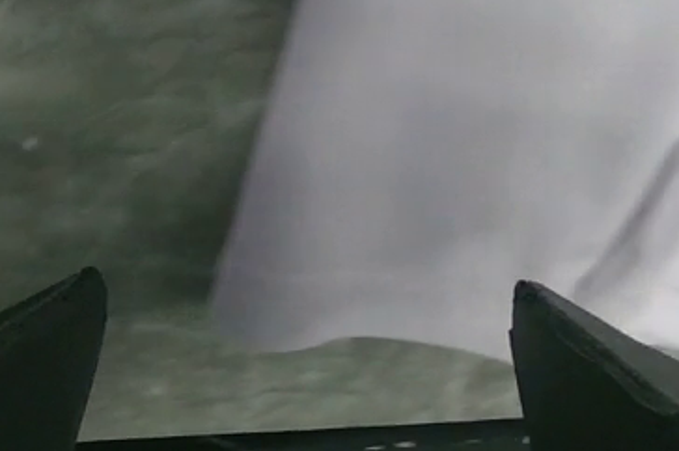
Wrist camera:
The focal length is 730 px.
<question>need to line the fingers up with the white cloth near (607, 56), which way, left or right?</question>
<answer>right</answer>
